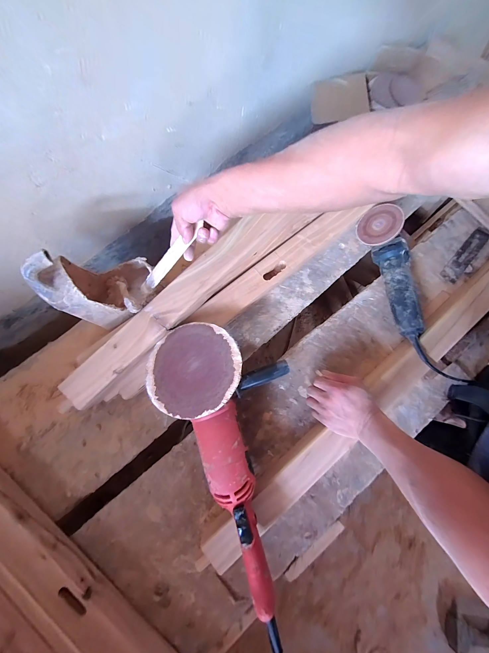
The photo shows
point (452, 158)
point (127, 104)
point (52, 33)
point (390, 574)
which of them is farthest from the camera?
point (390, 574)

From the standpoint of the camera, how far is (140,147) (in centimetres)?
43.5

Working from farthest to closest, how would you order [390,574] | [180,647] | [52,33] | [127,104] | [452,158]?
[390,574], [180,647], [127,104], [52,33], [452,158]

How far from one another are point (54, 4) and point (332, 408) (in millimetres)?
625

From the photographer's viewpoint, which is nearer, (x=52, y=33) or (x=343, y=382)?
(x=52, y=33)

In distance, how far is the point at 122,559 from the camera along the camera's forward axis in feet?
1.568

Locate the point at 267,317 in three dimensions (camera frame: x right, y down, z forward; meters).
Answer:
(0.053, -0.020, 0.567)

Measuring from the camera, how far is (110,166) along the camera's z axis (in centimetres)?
42.5

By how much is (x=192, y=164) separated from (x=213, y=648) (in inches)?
37.78

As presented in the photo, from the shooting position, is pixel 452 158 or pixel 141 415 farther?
pixel 141 415

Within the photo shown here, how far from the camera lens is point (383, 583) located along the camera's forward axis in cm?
108.9

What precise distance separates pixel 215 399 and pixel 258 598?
279 mm

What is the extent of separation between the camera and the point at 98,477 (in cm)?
50.1

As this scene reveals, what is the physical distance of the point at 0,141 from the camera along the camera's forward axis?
30.6 cm

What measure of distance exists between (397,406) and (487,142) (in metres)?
0.491

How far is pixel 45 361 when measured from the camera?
534mm

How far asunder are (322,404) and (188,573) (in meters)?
0.408

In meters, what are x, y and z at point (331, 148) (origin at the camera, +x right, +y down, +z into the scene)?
(0.097, -0.197, 0.273)

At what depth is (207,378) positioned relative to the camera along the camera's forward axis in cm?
43.2

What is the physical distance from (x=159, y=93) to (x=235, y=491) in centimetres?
64.6

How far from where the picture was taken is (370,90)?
0.573 metres

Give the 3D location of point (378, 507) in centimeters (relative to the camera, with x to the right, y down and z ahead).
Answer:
(62.0, 83.5, 114.5)

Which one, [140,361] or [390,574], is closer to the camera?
[140,361]
